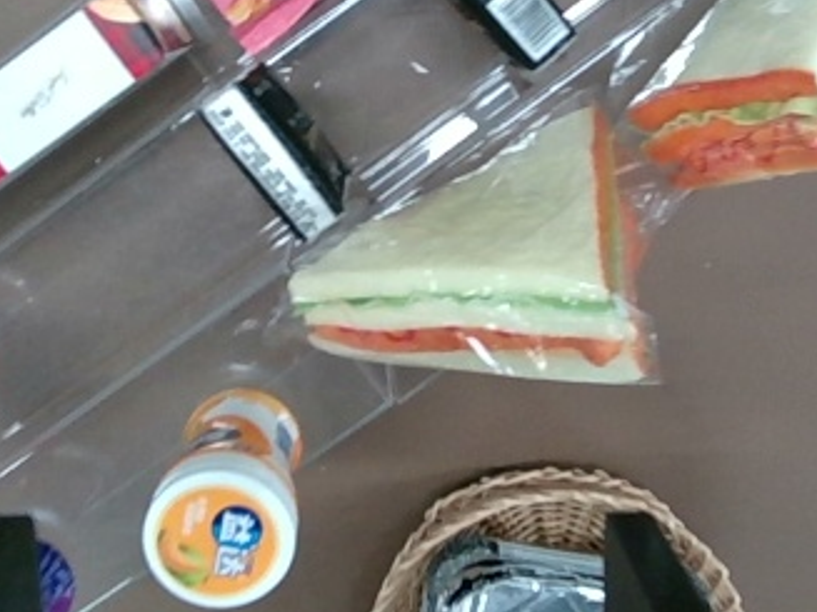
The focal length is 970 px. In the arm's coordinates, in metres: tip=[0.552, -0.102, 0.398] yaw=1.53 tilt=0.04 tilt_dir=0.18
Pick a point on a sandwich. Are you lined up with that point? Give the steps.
Sandwich: at (805, 71)
Spot straight below the gripper: (365, 212)
Error right in the picture ≈ 0.142 m
Error up in the picture ≈ 0.063 m
Picture right, in the arm's axes = (cos(yaw), sin(yaw)) = (cos(1.53), sin(1.53)) = (0.041, 0.999)
Picture up, in the arm's axes = (-sin(yaw), cos(yaw)) = (-0.999, 0.041)
Move = error right * picture right + error up * picture up = 0.142 * (0.041, 0.999) + 0.063 * (-0.999, 0.041) = (-0.057, 0.144) m
Goal = tip + move = (0.552, -0.102) + (-0.057, 0.144) = (0.495, 0.042) m
Length of the move = sqrt((-0.057)^2 + 0.144^2) = 0.155 m
Lined up (within 0.02 m)? 0.155 >= 0.02, so no
